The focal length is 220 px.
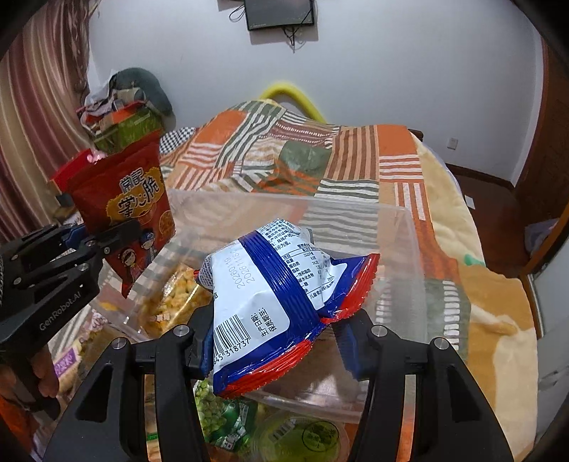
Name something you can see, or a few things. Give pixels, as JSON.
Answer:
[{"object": "green tub", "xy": [302, 437]}, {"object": "clear plastic bin", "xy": [409, 249]}]

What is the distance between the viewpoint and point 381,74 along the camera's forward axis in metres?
0.96

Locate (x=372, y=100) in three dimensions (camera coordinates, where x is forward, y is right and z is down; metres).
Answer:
(1.110, 0.602, -0.863)

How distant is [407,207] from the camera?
33.9 cm

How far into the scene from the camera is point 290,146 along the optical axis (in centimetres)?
46.9

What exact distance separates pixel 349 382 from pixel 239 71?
5.130ft

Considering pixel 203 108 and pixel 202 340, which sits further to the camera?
pixel 203 108

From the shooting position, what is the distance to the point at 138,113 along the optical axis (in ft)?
3.78

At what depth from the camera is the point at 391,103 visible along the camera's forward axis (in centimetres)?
108.4

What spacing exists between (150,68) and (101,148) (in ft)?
2.32

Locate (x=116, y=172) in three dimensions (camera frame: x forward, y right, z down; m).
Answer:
(0.118, -0.113, -0.044)

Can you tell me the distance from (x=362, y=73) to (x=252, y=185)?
1.20 metres

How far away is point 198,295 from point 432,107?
163.7cm

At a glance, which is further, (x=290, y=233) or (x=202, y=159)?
(x=202, y=159)

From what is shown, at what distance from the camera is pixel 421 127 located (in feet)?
3.72

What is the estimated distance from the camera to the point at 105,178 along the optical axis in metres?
0.11

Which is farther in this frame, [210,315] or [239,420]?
[239,420]

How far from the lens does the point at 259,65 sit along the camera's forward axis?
107.0 centimetres
